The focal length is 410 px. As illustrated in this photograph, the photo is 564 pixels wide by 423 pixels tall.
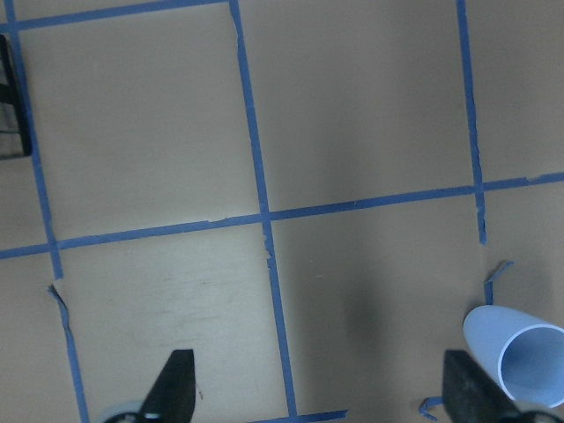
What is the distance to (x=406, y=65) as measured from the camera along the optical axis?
0.444 metres

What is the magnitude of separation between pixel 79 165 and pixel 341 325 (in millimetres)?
342

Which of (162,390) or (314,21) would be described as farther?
(314,21)

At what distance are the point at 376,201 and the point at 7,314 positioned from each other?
435 mm

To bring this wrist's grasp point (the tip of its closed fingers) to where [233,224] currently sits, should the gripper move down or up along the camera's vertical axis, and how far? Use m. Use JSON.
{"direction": "up", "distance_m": 0.045}

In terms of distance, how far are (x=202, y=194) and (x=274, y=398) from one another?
0.816 ft

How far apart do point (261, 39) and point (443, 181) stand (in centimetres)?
25.3

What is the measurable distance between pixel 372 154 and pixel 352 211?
6.6cm

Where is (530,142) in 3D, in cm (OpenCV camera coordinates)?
(27.3, -7.8, 45.1)

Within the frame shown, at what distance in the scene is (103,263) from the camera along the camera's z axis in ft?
1.502

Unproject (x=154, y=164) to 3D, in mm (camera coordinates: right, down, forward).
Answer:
(-143, -54, 450)

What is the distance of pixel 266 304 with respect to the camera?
46.2cm

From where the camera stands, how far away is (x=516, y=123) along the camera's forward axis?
1.474 ft

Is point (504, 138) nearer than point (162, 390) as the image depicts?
No

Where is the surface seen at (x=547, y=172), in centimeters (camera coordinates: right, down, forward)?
(29.3, -4.6, 45.3)

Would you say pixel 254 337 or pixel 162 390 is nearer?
pixel 162 390

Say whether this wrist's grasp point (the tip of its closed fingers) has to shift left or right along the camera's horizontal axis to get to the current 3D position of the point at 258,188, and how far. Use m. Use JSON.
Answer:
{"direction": "left", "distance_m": 0.041}

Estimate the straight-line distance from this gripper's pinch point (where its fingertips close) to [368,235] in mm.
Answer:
310

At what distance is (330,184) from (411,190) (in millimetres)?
90

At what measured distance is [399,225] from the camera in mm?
457

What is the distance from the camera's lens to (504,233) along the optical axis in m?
0.458

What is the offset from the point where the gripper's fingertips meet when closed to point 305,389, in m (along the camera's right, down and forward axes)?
(0.012, 0.146, 0.310)

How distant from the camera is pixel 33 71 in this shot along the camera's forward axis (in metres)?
0.440

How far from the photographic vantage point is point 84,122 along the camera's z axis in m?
0.446

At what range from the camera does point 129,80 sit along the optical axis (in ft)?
1.452
